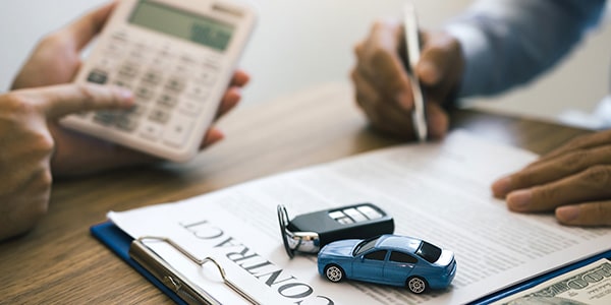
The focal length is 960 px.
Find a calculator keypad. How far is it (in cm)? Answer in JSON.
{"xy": [155, 87], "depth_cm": 73.4}
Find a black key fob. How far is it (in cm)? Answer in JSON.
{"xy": [332, 227], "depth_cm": 57.9}
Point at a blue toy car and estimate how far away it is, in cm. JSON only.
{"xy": [389, 262], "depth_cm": 53.7}
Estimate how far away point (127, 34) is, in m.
0.76
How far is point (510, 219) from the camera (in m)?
0.62
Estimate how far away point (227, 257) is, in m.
0.57
